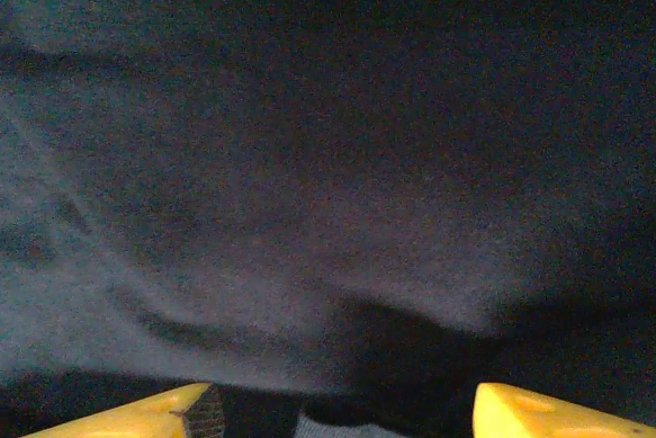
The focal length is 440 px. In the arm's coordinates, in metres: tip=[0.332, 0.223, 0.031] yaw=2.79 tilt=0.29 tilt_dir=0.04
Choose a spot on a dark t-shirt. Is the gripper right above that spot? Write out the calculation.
Dark t-shirt: at (344, 166)
Spot straight below the gripper: (367, 339)
Offset right in the picture ≈ -0.006 m
Offset up in the picture ≈ 0.046 m
Picture right, in the arm's axes = (cos(yaw), sin(yaw)) = (cos(2.79), sin(2.79)) = (-0.939, 0.344)
Picture up, in the arm's axes = (-sin(yaw), cos(yaw)) = (-0.344, -0.939)
Move = offset right × picture right + offset up × picture up = -0.006 × (-0.939, 0.344) + 0.046 × (-0.344, -0.939) = (-0.010, -0.045) m
Goal = tip + move = (0.332, 0.223) + (-0.010, -0.045) = (0.322, 0.178) m
Distance to move = √((-0.010)² + (-0.045)²) = 0.046 m
Lined up (within 0.02 m)? 0.046 ≥ 0.02, so no
